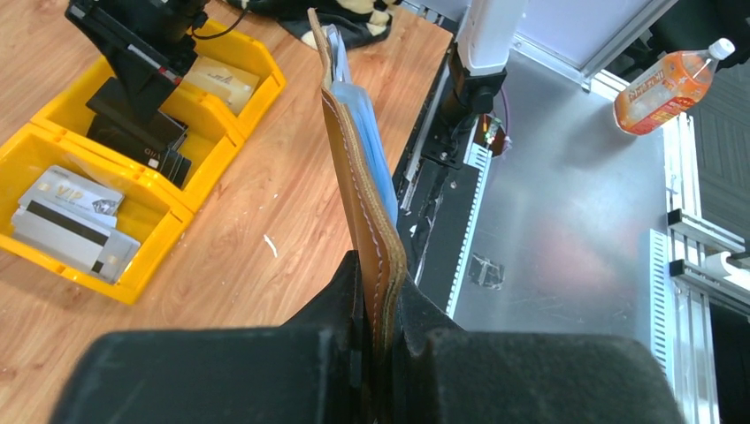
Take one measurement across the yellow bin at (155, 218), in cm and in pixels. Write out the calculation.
True span: about 12.1 cm
Opposite edges: (47, 269), (108, 160)
Apparent span = sqrt((108 - 47)^2 + (269 - 160)^2) = 125 px
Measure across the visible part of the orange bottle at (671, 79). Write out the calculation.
True span: about 9.9 cm
Opposite edges: (658, 62), (691, 105)
Apparent span = sqrt((691 - 658)^2 + (105 - 62)^2) = 54 px
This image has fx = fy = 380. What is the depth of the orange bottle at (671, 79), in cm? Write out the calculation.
Depth = focal length * true span / apparent span = 380 * 9.9 / 54 = 69.7 cm
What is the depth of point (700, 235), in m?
0.714
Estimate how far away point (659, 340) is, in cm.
61.1
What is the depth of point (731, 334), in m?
0.707
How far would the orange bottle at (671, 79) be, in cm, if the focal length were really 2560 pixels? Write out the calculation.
Depth = focal length * true span / apparent span = 2560 * 9.9 / 54 = 469.3 cm
